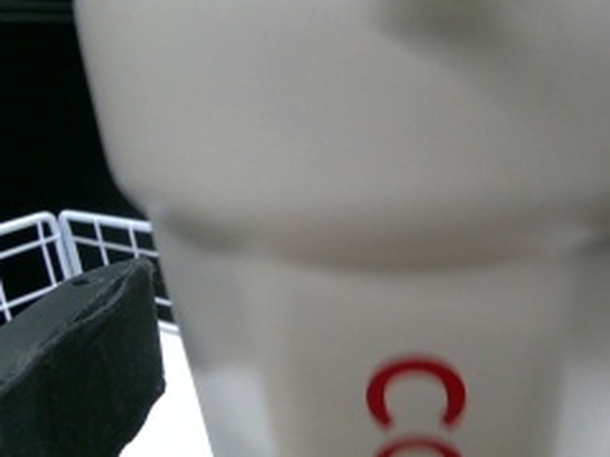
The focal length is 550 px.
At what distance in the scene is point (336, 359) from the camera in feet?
0.214

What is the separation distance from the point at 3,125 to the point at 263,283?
1238 mm

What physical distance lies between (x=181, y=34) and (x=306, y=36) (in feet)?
0.043

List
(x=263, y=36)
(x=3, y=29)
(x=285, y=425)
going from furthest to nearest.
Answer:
1. (x=3, y=29)
2. (x=285, y=425)
3. (x=263, y=36)

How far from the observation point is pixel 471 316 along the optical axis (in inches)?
2.35

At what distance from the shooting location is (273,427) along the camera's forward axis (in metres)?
0.074

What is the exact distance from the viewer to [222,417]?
82 millimetres

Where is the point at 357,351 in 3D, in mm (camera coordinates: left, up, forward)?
(-6, -14, 64)

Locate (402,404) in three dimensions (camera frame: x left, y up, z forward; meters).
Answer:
(-0.012, -0.021, 0.065)

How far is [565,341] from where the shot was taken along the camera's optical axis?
2.44 inches

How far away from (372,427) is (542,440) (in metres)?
0.022

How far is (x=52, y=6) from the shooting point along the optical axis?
1194 millimetres

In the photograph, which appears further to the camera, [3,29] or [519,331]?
[3,29]

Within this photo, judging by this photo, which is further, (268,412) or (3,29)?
(3,29)

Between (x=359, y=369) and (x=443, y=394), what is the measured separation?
10mm

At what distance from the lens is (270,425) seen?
74 mm

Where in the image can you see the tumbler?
[418, 191]

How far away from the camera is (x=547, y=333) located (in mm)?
61
